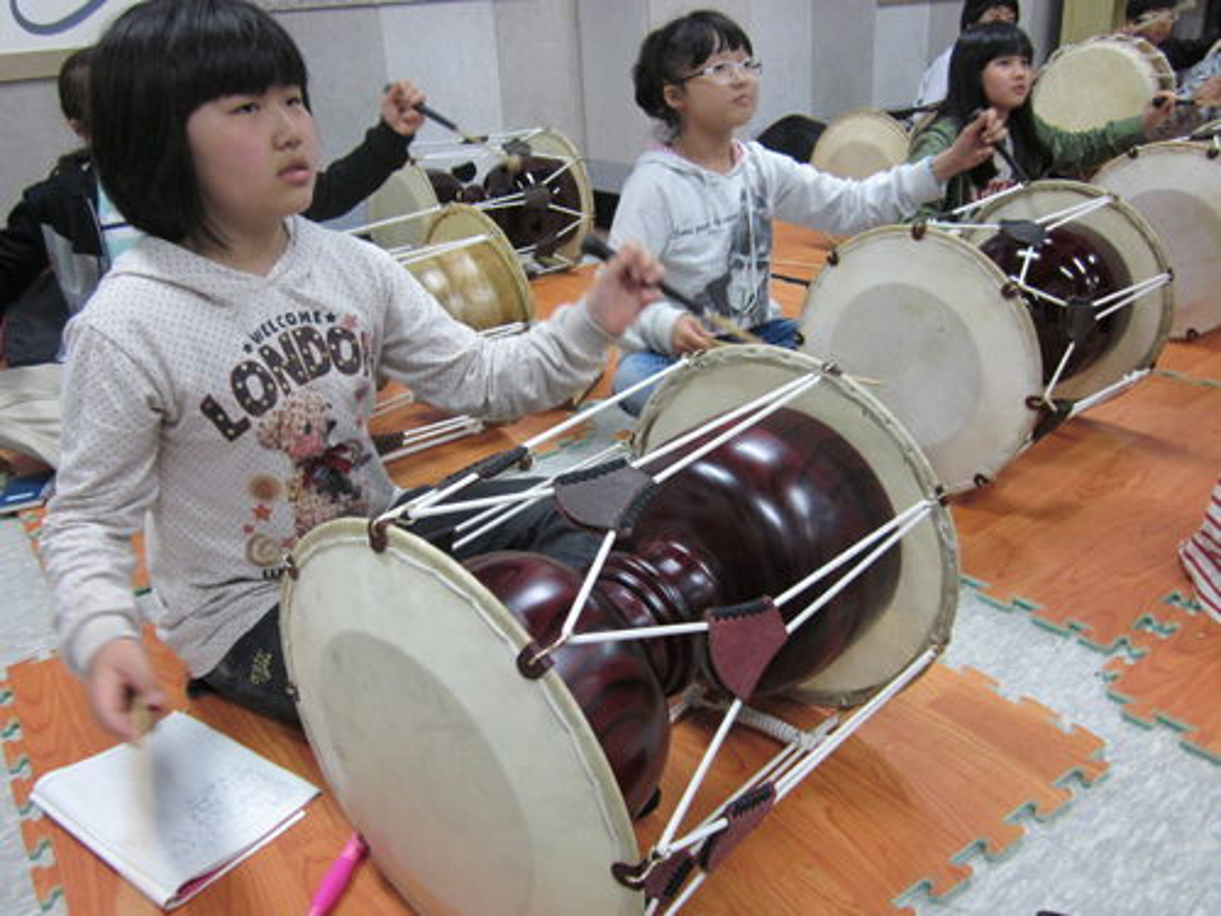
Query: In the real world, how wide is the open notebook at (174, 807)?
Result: Just about 21.4 cm.
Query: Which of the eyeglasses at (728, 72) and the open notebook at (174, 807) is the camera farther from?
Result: I'd go with the eyeglasses.
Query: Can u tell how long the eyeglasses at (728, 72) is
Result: Estimated 11.4 cm.
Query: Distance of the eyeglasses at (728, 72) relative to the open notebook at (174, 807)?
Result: Roughly 124.4 cm.
